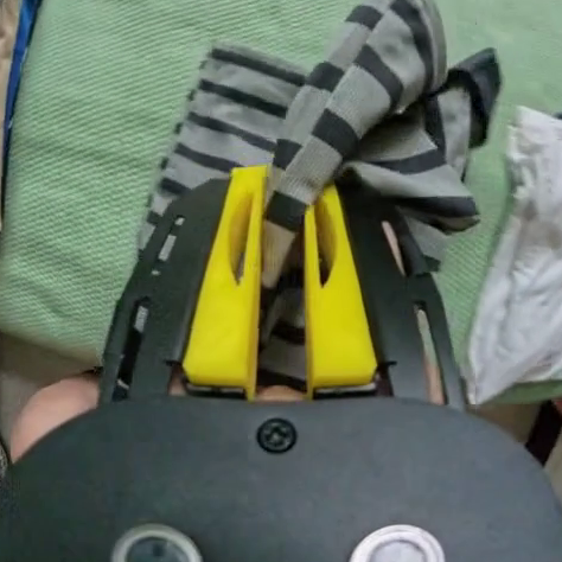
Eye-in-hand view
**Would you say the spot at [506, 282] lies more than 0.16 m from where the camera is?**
Yes

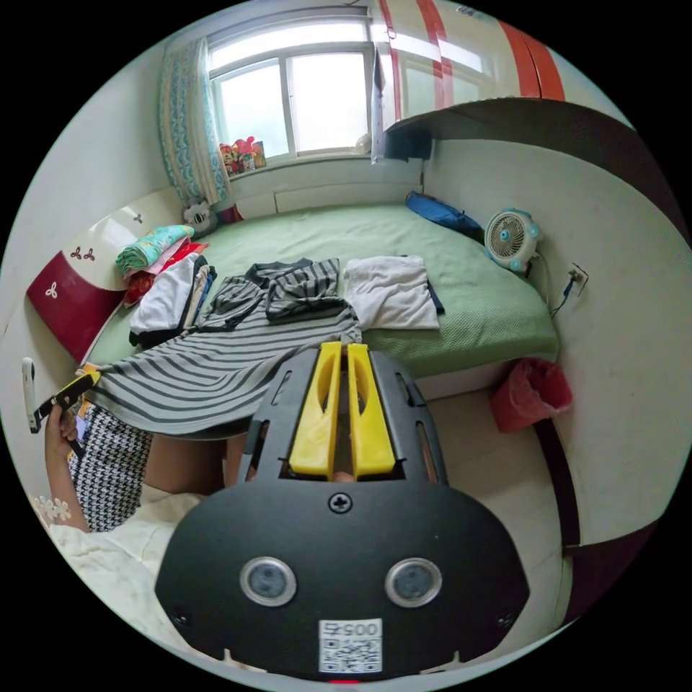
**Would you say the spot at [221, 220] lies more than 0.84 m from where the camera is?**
Yes

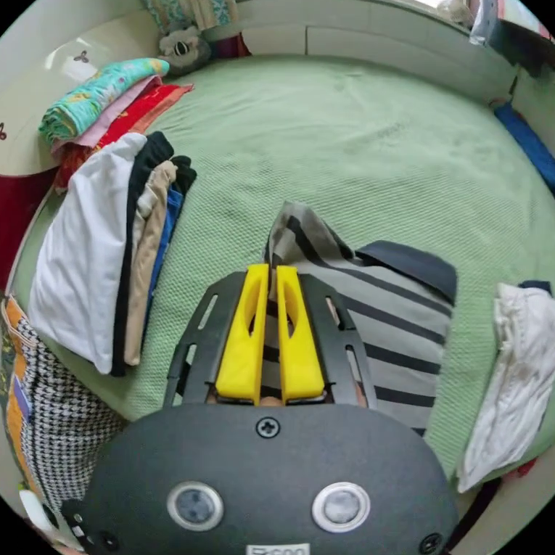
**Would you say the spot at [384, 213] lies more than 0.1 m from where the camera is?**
Yes

